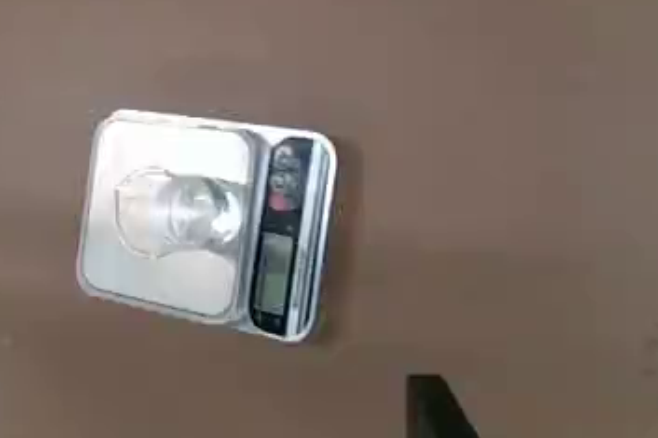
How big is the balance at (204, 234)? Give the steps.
Real size ≈ 14.4 cm
Edges: (193, 319), (219, 121)
Size in pixels = √((219 − 193)² + (319 − 121)²) = 200 px
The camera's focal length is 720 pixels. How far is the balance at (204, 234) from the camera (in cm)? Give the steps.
Depth = focal length × real size / size in pixels = 720 × 14.4 / 200 = 51.8 cm
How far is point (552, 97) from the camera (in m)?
0.455
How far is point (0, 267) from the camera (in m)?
0.663
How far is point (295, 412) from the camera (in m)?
0.512
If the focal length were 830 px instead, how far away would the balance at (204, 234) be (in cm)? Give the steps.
Depth = focal length × real size / size in pixels = 830 × 14.4 / 200 = 59.8 cm
